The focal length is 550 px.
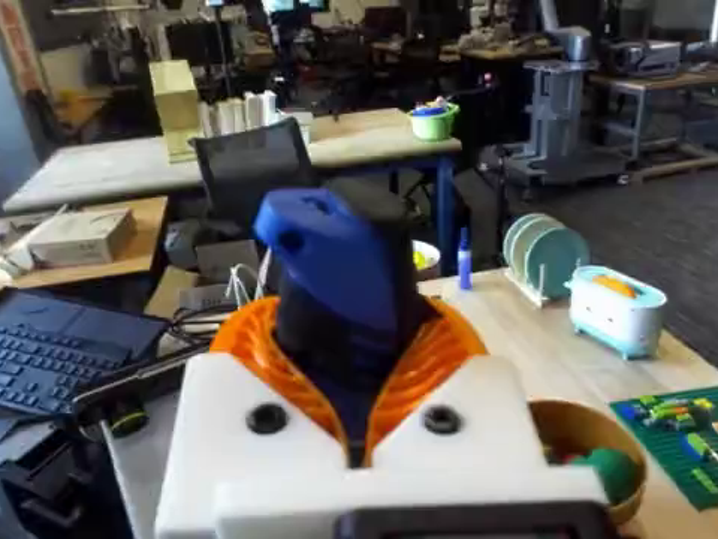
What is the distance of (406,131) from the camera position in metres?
2.785

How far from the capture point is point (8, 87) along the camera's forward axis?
2957mm

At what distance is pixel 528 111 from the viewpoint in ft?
13.871

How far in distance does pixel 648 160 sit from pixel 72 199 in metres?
4.096

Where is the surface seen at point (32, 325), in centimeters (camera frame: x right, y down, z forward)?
(-59.1, 10.2, 97.8)

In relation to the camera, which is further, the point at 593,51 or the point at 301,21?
the point at 301,21

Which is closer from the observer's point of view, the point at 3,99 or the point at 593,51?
the point at 3,99

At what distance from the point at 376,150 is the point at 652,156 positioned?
3.031 m

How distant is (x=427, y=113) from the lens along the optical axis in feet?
8.373

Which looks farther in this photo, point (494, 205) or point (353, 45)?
point (353, 45)

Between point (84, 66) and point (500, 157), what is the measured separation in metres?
3.191

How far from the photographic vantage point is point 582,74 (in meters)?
3.966

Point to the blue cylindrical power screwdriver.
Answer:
(340,285)

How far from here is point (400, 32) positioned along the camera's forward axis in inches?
196.76

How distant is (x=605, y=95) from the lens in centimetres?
445.7

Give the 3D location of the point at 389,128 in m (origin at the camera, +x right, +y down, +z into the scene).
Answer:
(0.160, -0.745, 2.874)

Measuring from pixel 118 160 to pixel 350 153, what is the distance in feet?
4.057

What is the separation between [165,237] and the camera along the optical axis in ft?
6.745
